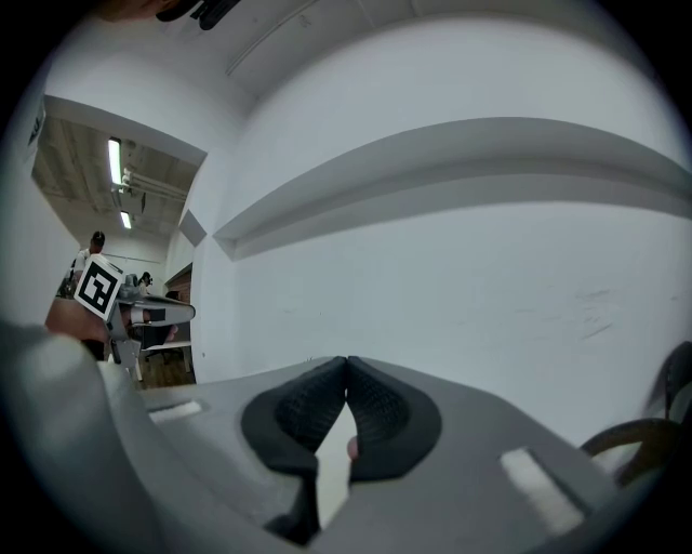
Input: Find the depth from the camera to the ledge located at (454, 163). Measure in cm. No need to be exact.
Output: 40
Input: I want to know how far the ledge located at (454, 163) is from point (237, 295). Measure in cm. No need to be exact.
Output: 123
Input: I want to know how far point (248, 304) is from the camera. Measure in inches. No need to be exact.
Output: 32
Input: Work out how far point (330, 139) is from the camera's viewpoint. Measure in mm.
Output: 432
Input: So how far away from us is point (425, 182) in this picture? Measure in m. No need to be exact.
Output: 0.44
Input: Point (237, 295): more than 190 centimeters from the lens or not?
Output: Nope.
